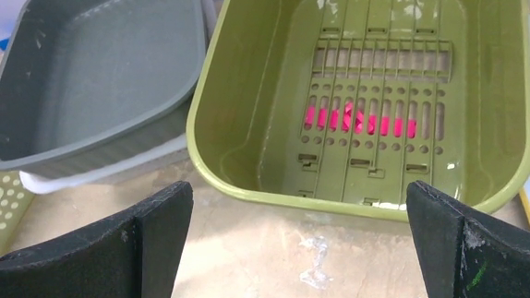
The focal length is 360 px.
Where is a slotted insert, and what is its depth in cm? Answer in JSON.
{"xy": [367, 123], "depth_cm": 44.9}
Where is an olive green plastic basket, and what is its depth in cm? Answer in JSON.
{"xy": [367, 67], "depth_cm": 47.9}
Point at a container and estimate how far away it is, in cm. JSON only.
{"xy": [102, 66], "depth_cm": 48.8}
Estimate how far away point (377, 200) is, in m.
0.404
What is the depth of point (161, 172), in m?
0.496
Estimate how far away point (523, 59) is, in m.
0.285
